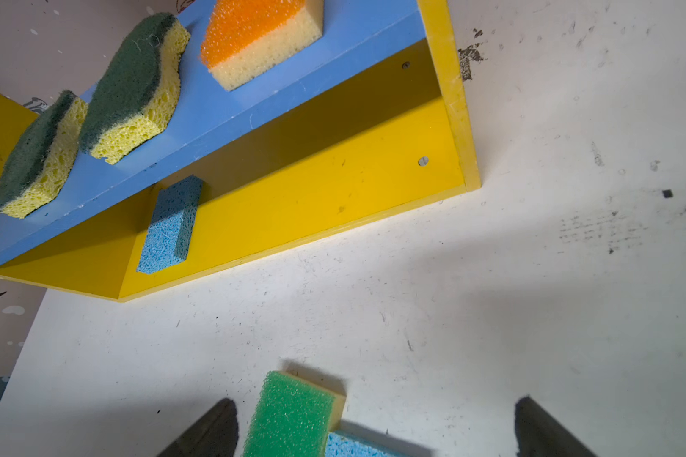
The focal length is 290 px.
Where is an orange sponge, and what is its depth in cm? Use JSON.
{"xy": [257, 32], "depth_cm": 15.0}
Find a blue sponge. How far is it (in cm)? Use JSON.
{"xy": [167, 242], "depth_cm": 37.1}
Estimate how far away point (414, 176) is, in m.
0.260
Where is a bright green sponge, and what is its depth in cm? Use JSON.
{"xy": [297, 414], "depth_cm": 22.1}
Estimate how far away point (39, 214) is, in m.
0.259
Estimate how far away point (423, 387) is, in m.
0.208
